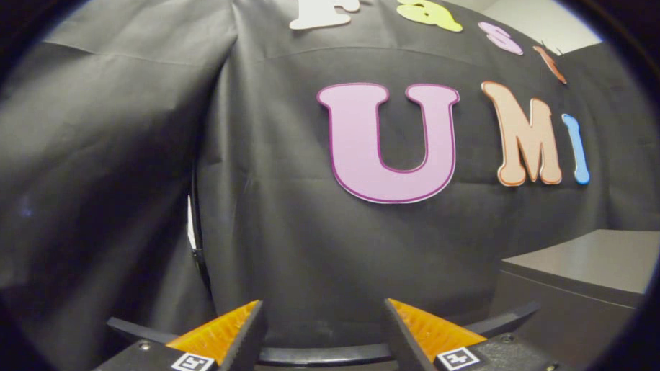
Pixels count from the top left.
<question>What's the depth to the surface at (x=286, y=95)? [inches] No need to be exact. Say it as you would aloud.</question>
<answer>Twenty inches.</answer>
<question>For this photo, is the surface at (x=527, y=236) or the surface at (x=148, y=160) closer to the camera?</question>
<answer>The surface at (x=148, y=160).</answer>
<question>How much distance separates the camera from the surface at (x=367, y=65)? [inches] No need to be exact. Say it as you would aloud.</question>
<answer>Nineteen inches.</answer>
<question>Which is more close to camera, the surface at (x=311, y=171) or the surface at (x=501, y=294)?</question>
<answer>The surface at (x=501, y=294).</answer>
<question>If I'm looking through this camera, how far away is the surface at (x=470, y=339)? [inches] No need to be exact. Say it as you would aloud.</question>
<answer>Three inches.</answer>
